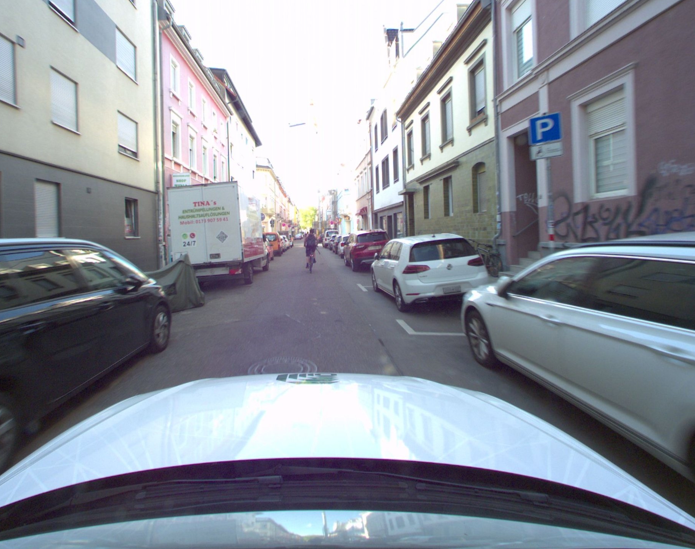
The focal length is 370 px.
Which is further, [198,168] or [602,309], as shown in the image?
[198,168]

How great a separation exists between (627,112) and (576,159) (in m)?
1.37

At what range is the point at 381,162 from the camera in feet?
91.6

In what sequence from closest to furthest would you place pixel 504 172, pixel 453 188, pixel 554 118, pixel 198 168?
pixel 554 118
pixel 504 172
pixel 453 188
pixel 198 168

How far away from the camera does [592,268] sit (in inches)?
118

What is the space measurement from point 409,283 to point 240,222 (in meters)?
5.64

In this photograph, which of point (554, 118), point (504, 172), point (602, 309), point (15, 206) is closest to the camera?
point (602, 309)

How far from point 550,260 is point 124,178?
12.8 m

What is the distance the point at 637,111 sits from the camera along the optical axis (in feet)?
21.7

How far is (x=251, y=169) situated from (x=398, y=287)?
35.7 m

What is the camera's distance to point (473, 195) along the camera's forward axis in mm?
13085

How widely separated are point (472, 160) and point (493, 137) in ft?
4.93

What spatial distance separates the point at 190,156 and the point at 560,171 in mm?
17338

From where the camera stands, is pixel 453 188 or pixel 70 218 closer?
pixel 70 218

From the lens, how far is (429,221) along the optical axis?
17777mm

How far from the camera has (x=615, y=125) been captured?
24.1 feet

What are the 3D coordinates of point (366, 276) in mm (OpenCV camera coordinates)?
(563, 41, 13602)

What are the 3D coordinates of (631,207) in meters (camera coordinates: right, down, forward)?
(4.78, -1.18, 6.93)

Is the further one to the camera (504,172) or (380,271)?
(504,172)

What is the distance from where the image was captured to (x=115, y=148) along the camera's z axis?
36.4 ft

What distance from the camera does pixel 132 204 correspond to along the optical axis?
12.6 m

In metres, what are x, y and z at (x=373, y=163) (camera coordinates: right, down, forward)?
(2.06, -9.40, 31.32)

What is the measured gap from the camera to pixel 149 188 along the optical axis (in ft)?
44.5
